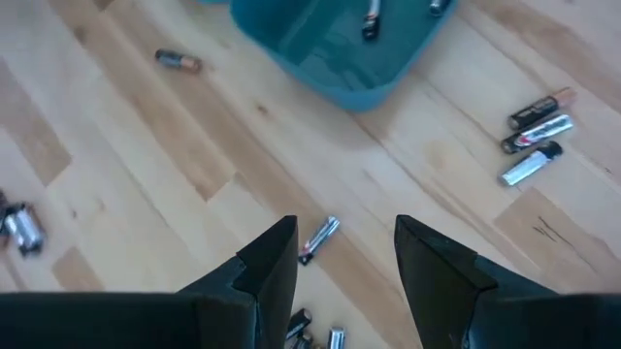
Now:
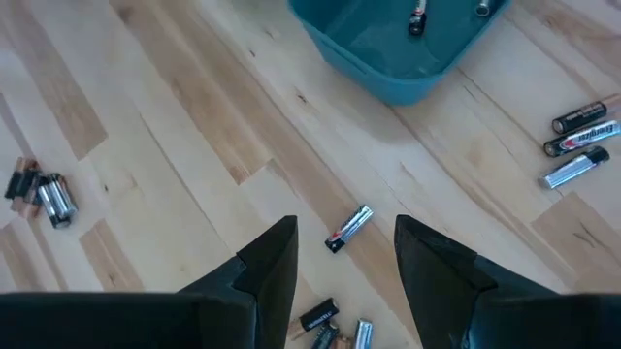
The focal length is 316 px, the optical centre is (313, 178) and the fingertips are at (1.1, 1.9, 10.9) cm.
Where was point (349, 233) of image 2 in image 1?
[318, 246]
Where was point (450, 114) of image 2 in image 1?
[409, 117]
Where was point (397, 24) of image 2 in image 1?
[351, 29]
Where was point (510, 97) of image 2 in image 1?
[466, 95]
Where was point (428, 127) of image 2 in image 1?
[388, 131]
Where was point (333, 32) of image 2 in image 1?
[286, 45]
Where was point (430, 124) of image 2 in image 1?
[390, 128]
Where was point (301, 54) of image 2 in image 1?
[259, 66]
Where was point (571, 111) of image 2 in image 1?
[524, 108]
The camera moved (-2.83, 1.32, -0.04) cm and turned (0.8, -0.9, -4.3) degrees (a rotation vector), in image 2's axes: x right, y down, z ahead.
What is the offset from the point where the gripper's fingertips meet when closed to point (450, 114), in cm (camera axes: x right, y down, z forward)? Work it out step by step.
In image 1: (409, 117)
Lens distortion: small
Corrected for the turn = (409, 117) rotated by (-0.8, 0.9, 4.3) degrees = (418, 129)
Parallax in x = 418 - 450 = -32 px
Pixels from centre = 418 - 313 = 105 px
Depth = (focal length * move right - pixels from centre * move ahead) / parallax = (316 * (-2.83) - 105 * (-0.04)) / (-32) = (-894.28 - (-4.2)) / (-32) = -890.08 / (-32) = 27.8 cm
Right of the camera = (x - centre x) * depth / focal length = (450 - 313) * 27.8 / 316 = 12.1 cm
Down from the camera = (y - centre y) * depth / focal length = (114 - 178) * 27.8 / 316 = -5.6 cm
From the fingertips = (right, down, depth) - fingertips = (12.1, -5.6, 27.8) - (1.1, 1.9, 10.9) = (11.0, -7.5, 16.9) cm
Between the fingers? no
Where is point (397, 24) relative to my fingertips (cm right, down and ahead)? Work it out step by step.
In image 1: (351, 29)
Lens distortion: small
Corrected for the turn = (351, 29) rotated by (-0.8, 0.9, 4.3) degrees = (367, 37)
Parallax in x = 367 - 397 = -30 px
Pixels from centre = 367 - 313 = 54 px
Depth = (focal length * move right - pixels from centre * move ahead) / parallax = (316 * (-2.83) - 54 * (-0.04)) / (-30) = (-894.28 - (-2.16)) / (-30) = -892.12 / (-30) = 29.7 cm
Right of the camera = (x - centre x) * depth / focal length = (397 - 313) * 29.7 / 316 = 7.9 cm
Down from the camera = (y - centre y) * depth / focal length = (24 - 178) * 29.7 / 316 = -14.5 cm
From the fingertips = (right, down, depth) - fingertips = (7.9, -14.5, 29.7) - (1.1, 1.9, 10.9) = (6.8, -16.4, 18.8) cm
Between the fingers? no
